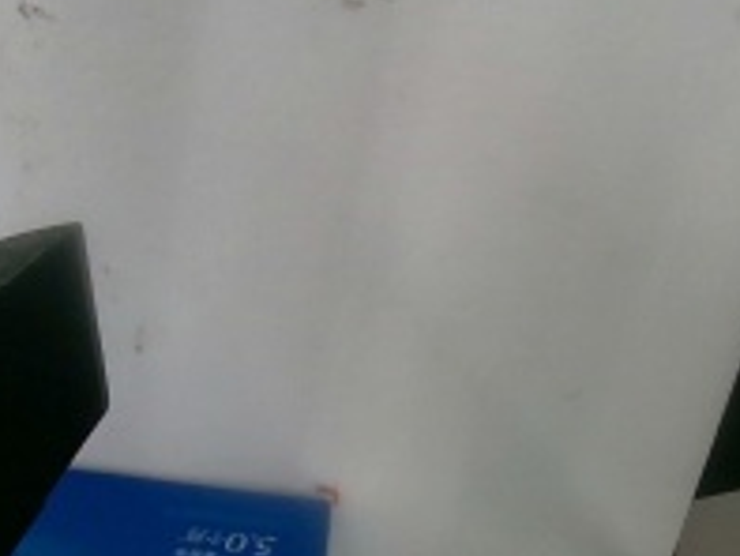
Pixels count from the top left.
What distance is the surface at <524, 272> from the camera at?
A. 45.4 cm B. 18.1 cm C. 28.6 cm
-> C
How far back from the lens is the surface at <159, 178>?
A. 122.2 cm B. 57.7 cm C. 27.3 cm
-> C
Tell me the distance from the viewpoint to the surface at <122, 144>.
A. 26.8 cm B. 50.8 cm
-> A
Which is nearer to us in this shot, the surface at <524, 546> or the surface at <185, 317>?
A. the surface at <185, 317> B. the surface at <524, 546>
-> A
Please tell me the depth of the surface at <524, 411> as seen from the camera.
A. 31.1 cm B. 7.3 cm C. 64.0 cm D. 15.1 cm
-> A
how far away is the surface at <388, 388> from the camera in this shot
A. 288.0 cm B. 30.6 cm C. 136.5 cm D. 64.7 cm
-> B
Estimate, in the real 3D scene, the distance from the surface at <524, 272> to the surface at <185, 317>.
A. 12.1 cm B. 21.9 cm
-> A
